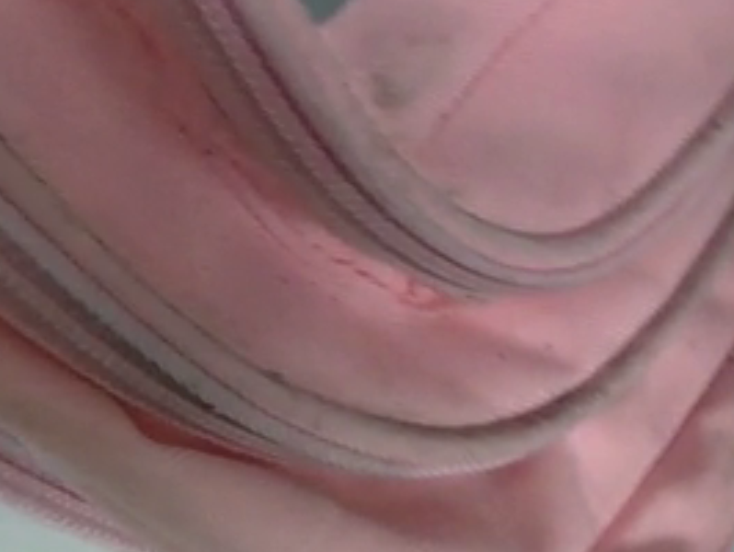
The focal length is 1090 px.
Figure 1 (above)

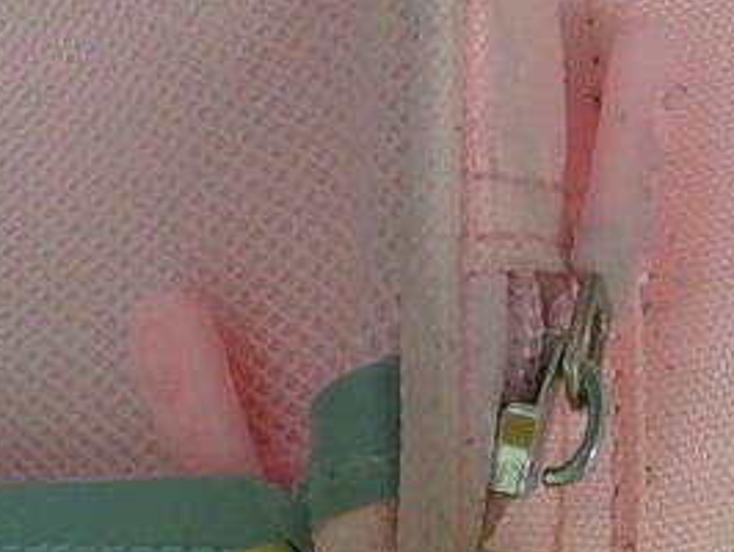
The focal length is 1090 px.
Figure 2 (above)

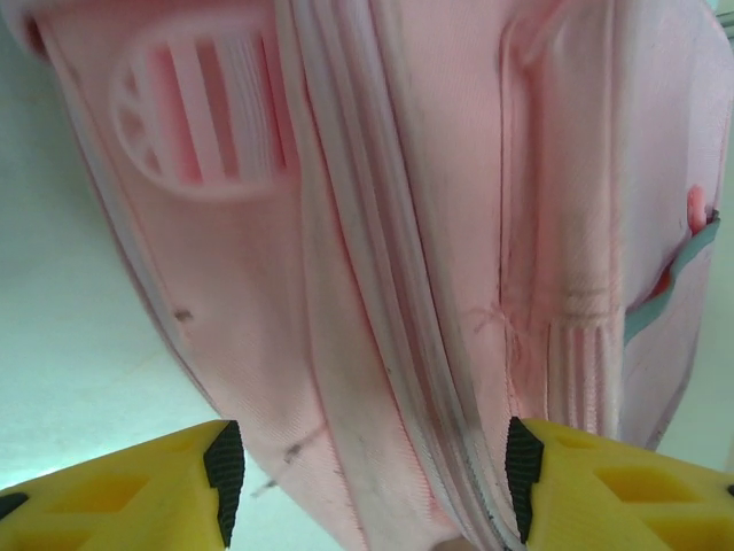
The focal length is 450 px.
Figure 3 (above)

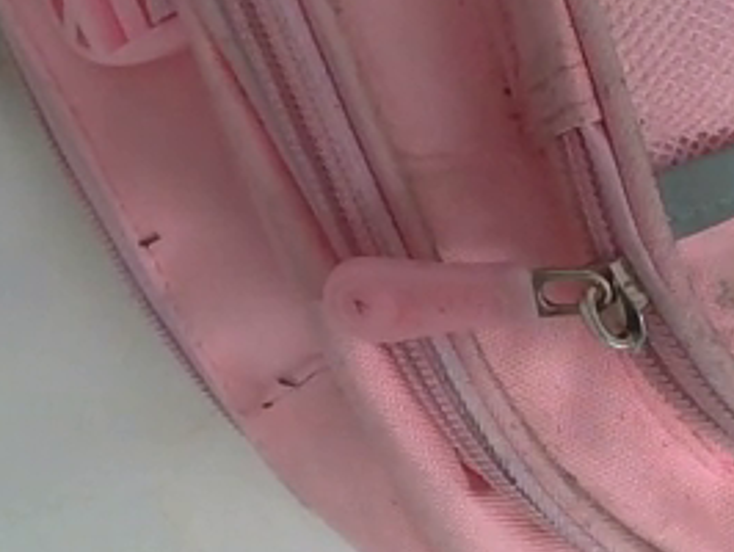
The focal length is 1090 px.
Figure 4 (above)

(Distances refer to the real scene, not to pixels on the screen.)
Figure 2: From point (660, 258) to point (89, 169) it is 6.4 cm.
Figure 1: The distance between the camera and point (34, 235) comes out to 11.4 cm.
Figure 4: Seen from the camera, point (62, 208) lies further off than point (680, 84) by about 8.4 cm.
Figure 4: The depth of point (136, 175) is 19.4 cm.
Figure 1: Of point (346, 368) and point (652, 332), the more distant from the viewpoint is point (652, 332).
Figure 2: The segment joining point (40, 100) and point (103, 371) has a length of 3.3 cm.
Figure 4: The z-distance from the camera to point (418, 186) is 15.3 cm.
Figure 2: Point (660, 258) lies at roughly 11.3 cm from the camera.
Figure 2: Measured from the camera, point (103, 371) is 12.2 cm away.
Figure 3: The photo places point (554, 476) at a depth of 7.1 cm.
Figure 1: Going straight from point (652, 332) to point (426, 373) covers 5.1 cm.
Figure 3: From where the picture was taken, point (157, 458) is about 7.4 cm away.
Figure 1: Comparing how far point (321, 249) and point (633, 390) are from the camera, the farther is point (633, 390).
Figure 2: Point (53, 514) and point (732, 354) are 7.6 cm apart.
